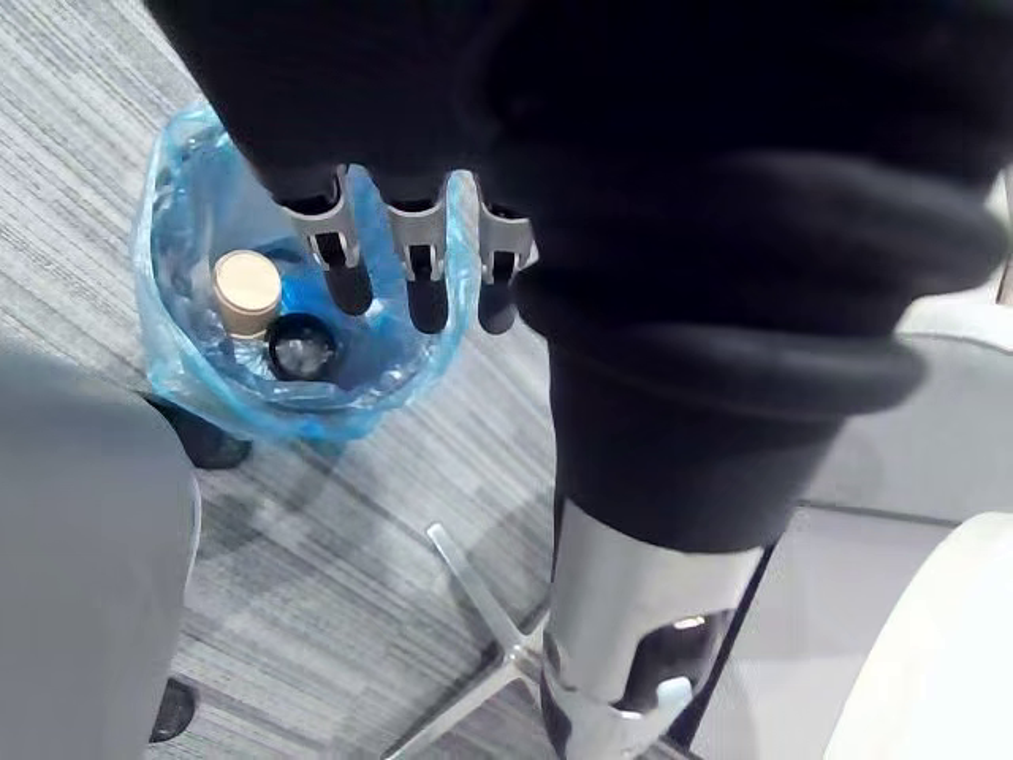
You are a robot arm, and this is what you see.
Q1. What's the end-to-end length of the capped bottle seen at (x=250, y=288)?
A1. I'd say 0.086 m.

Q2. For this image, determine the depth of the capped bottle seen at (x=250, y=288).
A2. Estimated at 0.454 m.

